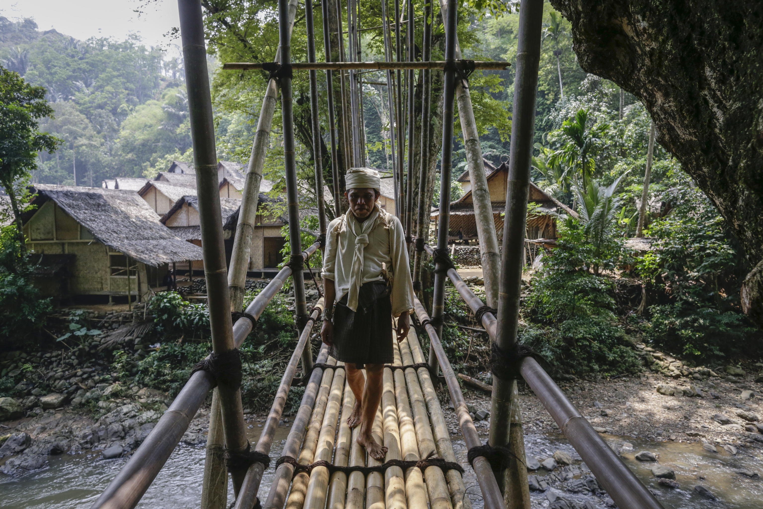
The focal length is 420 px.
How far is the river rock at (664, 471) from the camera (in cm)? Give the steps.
Endpoints: (651, 470), (674, 473)
Real span ≈ 23.9 cm
Apparent span = √((674 - 651)² + (473 - 470)²) = 23 px
Distance = focal length × real span / apparent span = 420 × 23.9 / 23 = 436.4 cm
